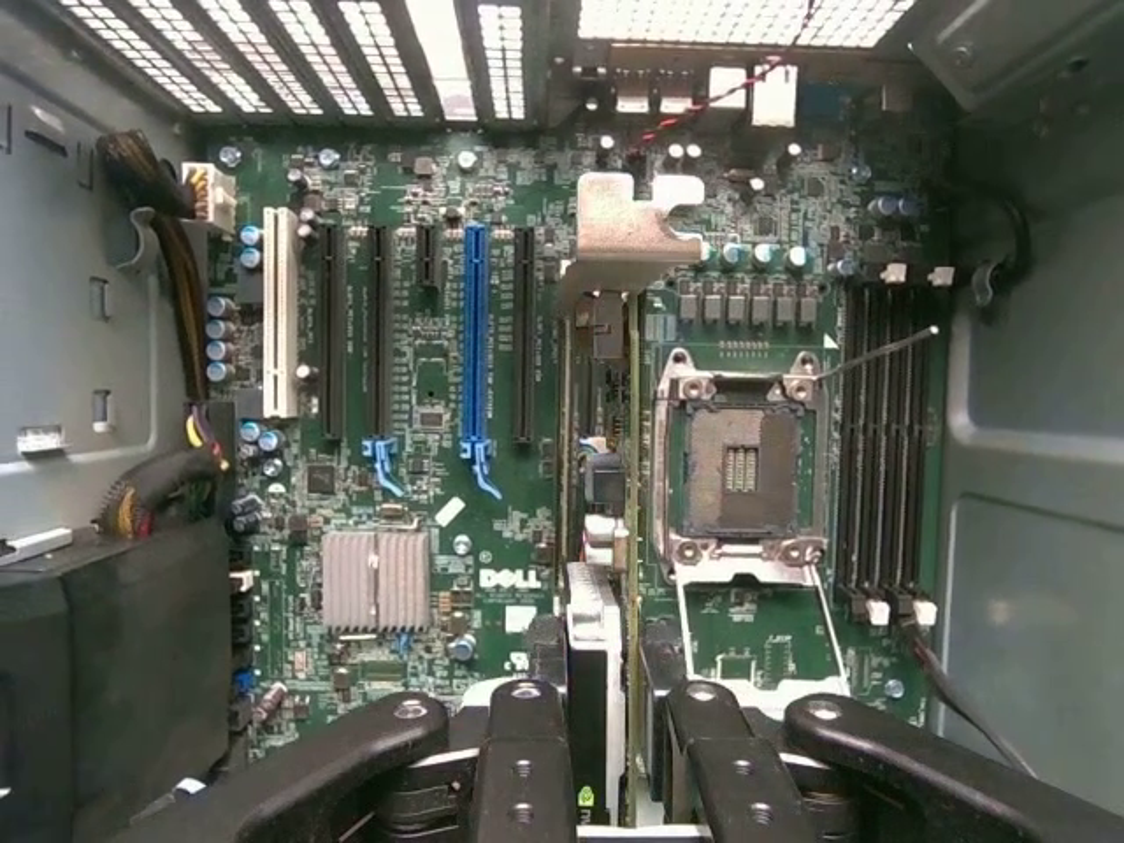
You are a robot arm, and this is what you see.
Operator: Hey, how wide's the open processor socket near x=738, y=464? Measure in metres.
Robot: 0.076m
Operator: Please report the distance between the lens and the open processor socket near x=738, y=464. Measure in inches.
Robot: 11.9in
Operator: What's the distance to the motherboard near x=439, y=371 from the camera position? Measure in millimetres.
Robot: 298mm
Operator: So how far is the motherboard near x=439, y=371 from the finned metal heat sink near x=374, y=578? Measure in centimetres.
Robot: 9.3cm
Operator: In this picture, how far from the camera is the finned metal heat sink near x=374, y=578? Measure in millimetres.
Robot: 294mm
